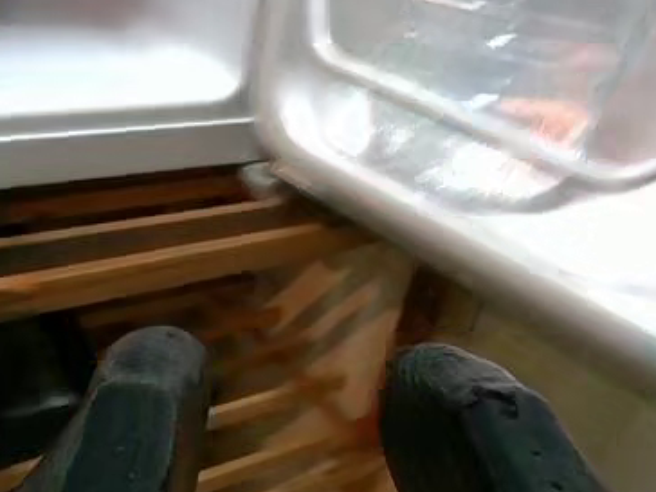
Looking at this photo, what's the depth of the spot at (193,136)?
About 33.3 cm.
Which one is farther, camera-wise: the spot at (399,334) or the spot at (280,240)?
The spot at (399,334).
Distance between the spot at (181,146) and the spot at (280,240) please
About 6.5 cm.
How far off is the spot at (136,289) from whoever took this picture?
About 28.0 cm.
Tell me how far it is between the spot at (141,242) and the spot at (399,334).
About 21.3 cm.
Work out how far the spot at (141,242) is from the camera's viewpoint.
About 30.1 cm.
How much distance separates the camera from the spot at (437,431)?
About 8.3 cm.
depth of the spot at (181,146)
About 33.1 cm.
